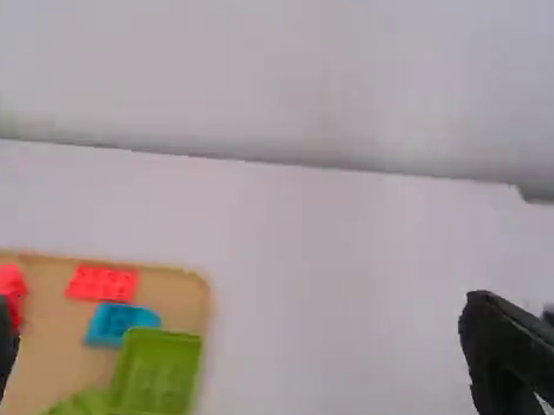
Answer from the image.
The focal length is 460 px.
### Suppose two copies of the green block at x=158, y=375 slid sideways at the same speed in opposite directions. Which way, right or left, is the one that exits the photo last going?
right

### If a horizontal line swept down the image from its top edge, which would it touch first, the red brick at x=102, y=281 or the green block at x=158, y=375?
the red brick

